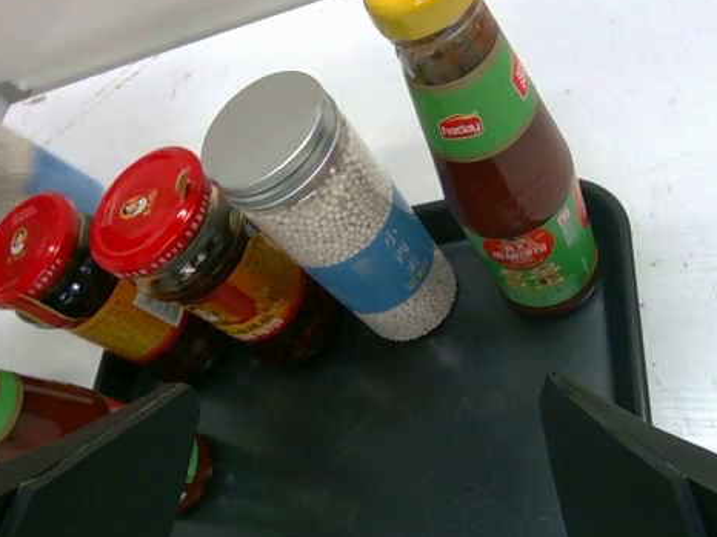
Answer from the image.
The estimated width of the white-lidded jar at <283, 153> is 5.4cm.
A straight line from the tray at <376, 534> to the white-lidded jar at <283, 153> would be 19.1cm long.
